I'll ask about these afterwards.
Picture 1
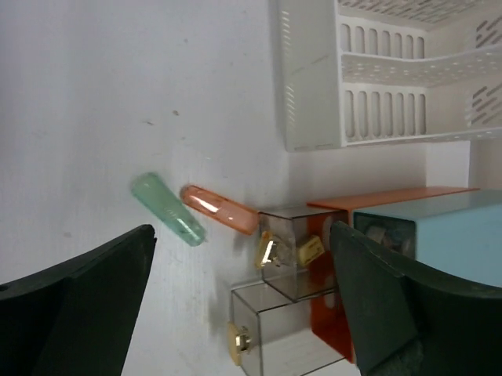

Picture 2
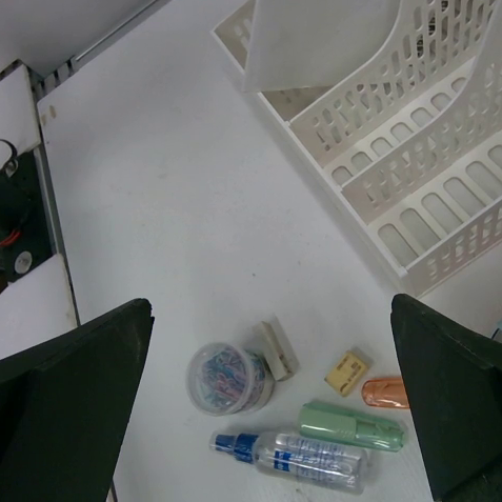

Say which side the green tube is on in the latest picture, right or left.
Right
